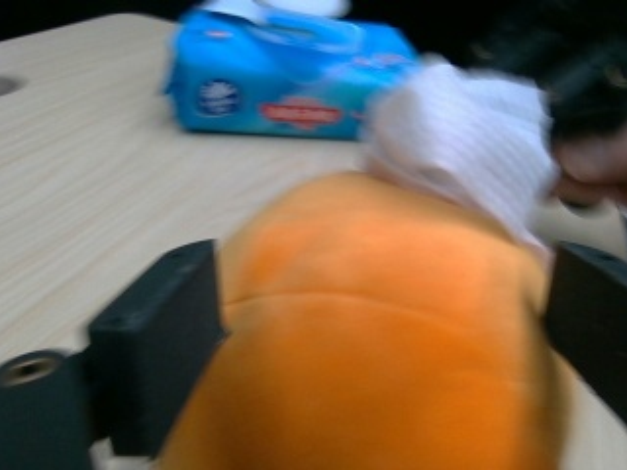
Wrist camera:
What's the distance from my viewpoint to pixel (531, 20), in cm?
Approximately 18.0 centimeters
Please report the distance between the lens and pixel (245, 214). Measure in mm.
Approximately 273 millimeters
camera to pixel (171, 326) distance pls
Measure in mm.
Approximately 72 millimeters
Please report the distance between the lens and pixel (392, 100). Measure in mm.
Approximately 132 millimeters
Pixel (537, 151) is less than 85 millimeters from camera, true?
No
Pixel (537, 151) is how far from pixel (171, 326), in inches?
Approximately 4.5 inches
